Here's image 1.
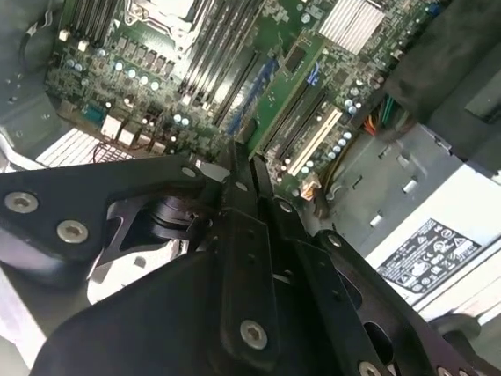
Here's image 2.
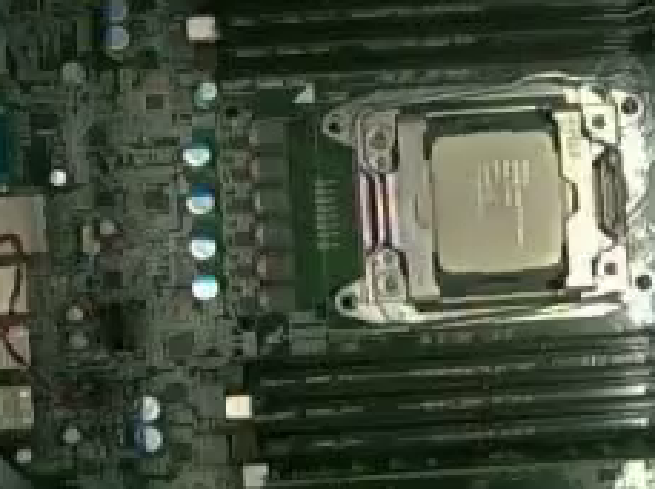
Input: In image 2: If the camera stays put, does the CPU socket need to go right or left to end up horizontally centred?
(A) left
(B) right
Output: (A)
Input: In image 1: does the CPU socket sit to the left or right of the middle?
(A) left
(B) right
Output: (A)
